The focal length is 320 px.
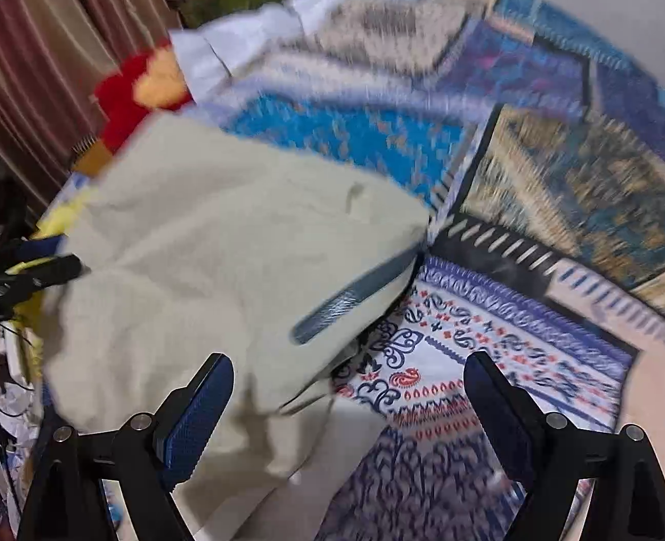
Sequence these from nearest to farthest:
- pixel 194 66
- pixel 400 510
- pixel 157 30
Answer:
1. pixel 400 510
2. pixel 194 66
3. pixel 157 30

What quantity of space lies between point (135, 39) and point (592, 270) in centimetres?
191.2

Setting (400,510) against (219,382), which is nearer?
(219,382)

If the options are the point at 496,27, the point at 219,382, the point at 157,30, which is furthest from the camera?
the point at 157,30

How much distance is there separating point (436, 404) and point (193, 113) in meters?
0.413

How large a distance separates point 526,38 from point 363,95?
0.994 feet

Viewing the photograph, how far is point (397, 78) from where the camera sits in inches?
12.96

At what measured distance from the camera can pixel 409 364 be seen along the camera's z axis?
170 millimetres

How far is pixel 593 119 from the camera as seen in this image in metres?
0.189

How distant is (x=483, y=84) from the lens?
11.41 inches

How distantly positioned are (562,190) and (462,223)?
78mm

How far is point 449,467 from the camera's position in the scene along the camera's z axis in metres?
0.130

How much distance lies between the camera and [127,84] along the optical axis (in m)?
0.403

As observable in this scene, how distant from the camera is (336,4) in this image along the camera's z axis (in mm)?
413

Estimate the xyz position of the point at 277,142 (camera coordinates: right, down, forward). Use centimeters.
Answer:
(-5.6, -12.6, 29.3)

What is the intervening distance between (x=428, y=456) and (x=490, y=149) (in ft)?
0.683

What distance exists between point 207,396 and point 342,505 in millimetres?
102

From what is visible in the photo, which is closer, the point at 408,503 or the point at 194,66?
the point at 408,503

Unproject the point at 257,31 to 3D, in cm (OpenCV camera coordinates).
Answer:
(-14.4, -43.6, 44.3)

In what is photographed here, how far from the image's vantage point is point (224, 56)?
0.426 meters

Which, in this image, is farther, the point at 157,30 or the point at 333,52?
the point at 157,30

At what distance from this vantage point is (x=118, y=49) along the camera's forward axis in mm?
1035

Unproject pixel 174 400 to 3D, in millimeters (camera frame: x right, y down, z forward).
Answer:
(-47, 38, 80)
